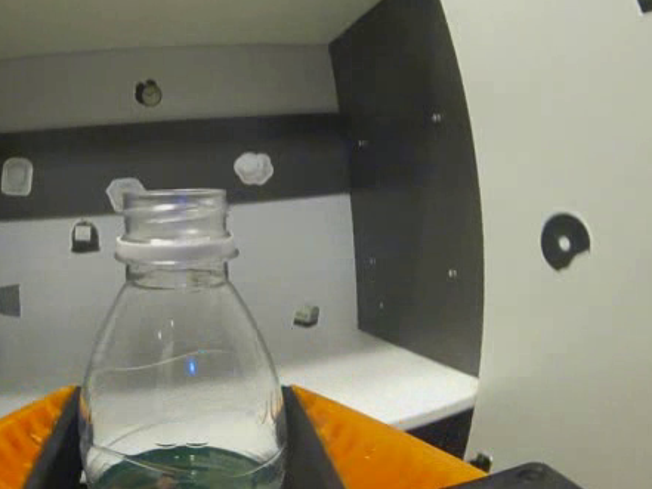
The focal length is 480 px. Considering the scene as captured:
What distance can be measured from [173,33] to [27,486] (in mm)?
532

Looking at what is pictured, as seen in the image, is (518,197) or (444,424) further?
(444,424)

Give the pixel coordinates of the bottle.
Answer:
(181,412)

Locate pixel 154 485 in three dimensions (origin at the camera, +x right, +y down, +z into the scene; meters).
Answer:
(-0.042, 0.081, 0.115)

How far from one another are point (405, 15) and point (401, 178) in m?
0.191

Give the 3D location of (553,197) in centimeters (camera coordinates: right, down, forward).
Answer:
(15.7, -2.9, 29.5)

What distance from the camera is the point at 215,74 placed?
0.544 meters

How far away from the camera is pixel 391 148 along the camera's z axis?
1.672 feet

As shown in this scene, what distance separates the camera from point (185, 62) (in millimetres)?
527

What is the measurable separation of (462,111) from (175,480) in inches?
14.45

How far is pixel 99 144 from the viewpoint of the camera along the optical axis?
1.595 ft

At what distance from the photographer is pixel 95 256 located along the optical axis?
19.41 inches

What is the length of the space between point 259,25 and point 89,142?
0.849 feet

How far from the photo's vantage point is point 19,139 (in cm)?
44.3

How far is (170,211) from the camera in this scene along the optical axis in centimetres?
11.5

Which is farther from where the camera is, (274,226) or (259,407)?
(274,226)

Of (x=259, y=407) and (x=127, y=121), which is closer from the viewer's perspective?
(x=259, y=407)

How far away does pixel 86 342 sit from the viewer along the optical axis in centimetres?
49.4
